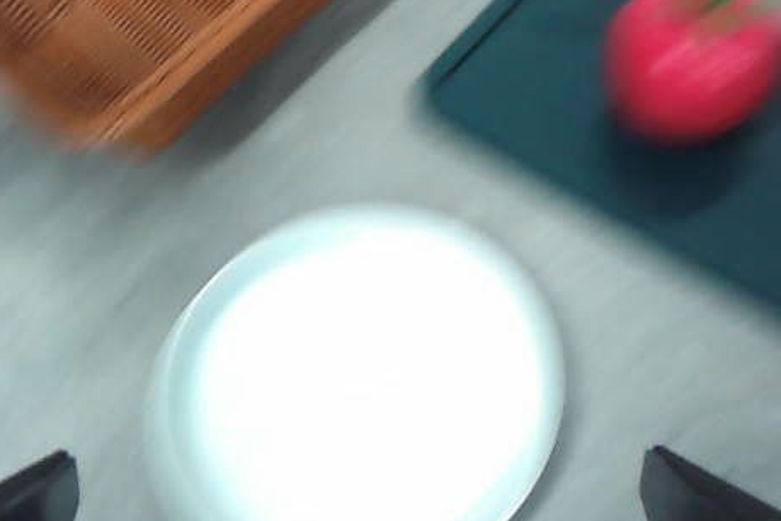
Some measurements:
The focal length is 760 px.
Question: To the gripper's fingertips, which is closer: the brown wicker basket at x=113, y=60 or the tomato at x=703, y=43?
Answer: the tomato

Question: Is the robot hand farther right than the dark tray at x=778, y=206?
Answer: nope

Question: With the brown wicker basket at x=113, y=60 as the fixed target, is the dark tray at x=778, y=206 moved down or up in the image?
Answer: up

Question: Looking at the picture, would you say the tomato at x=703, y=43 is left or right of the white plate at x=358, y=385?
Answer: right

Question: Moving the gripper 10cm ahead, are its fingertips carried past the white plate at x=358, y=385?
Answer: nope

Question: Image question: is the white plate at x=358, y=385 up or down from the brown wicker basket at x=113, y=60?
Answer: down

